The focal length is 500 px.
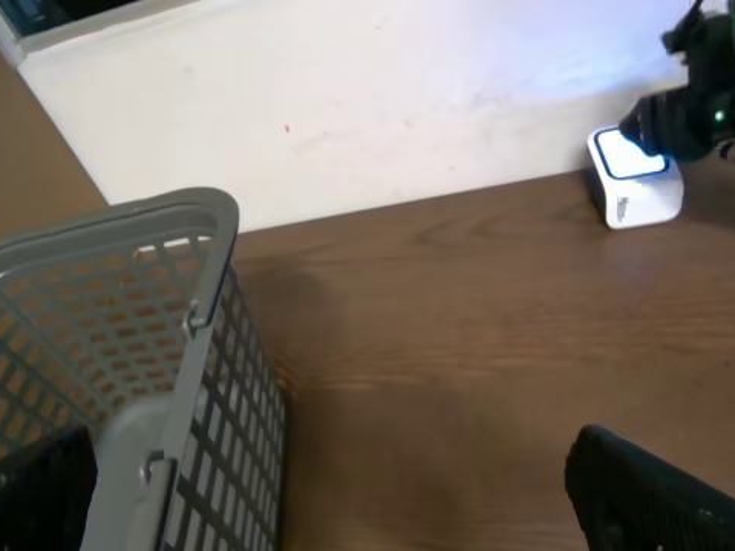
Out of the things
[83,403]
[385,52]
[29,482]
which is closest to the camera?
[29,482]

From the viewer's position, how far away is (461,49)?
66.3 centimetres

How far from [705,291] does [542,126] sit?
306 millimetres

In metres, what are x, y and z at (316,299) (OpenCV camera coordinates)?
(-0.074, 0.034, 0.699)

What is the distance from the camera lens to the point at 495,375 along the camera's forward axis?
553 millimetres

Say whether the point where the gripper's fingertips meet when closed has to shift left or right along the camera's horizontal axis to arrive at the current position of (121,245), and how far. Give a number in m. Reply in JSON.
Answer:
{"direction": "left", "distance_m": 0.215}

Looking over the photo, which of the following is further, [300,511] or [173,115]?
[173,115]

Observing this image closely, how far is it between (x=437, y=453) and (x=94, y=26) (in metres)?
0.692

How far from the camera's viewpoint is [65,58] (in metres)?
0.652

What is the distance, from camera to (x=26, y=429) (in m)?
0.461

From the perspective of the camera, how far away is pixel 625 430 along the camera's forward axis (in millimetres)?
484

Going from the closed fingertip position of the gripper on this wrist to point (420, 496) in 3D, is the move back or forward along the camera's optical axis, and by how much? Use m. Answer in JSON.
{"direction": "forward", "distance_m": 0.380}

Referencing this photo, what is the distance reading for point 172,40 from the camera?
64.3 centimetres

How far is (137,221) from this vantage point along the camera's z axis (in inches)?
16.52

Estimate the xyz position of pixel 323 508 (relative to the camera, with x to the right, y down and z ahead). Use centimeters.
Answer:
(-4.3, 22.9, 48.3)

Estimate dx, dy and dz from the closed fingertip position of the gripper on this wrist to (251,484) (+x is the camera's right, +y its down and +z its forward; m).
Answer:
(-0.082, 0.130, 0.287)

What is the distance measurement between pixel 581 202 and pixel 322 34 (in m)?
0.424

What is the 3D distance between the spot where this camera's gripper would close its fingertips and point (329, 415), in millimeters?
480

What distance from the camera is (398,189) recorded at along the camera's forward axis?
801mm

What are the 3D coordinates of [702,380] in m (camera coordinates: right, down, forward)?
(0.321, 0.101, 0.503)

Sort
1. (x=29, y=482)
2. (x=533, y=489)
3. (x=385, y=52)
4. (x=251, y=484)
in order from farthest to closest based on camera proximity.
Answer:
1. (x=385, y=52)
2. (x=533, y=489)
3. (x=251, y=484)
4. (x=29, y=482)

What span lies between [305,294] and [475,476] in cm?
34.1

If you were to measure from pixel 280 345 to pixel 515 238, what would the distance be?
351 mm

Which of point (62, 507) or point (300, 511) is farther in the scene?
point (300, 511)

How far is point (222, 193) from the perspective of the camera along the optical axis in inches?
16.21

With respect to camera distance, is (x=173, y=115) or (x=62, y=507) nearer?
(x=62, y=507)

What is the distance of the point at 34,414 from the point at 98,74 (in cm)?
46.9
